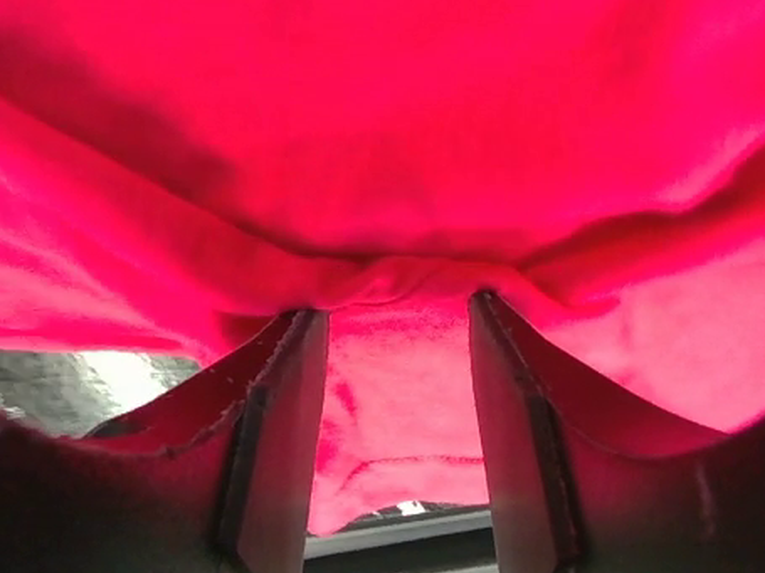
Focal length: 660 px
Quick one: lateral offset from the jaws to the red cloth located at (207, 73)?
left by 3.3 cm

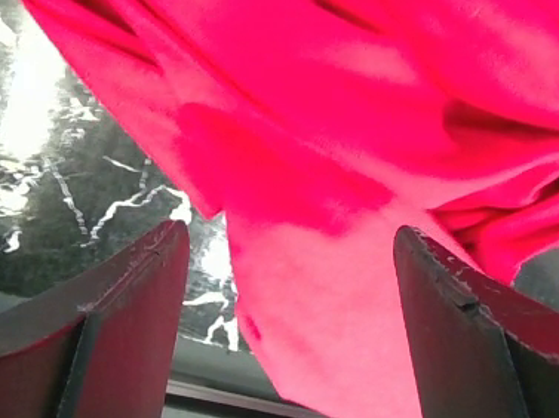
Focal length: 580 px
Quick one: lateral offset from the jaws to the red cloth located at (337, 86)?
right by 1.6 cm

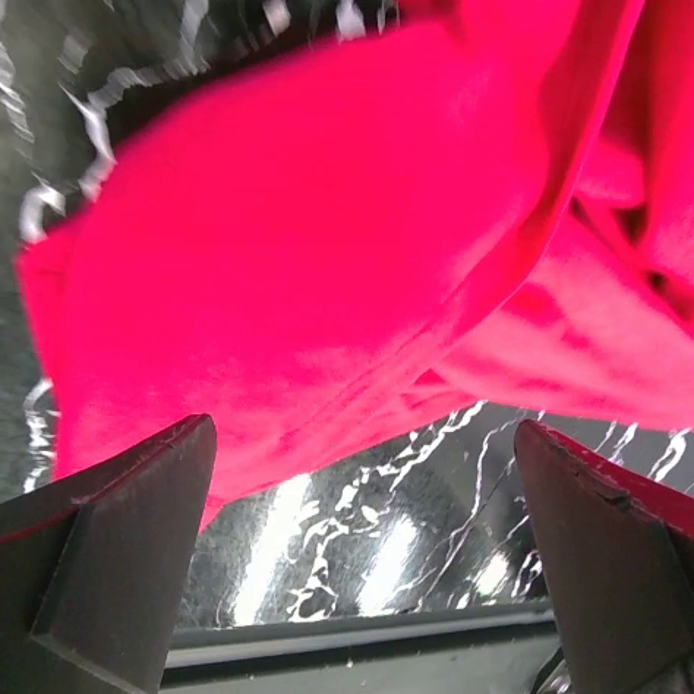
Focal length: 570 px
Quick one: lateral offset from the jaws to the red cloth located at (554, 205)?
right by 5.4 cm

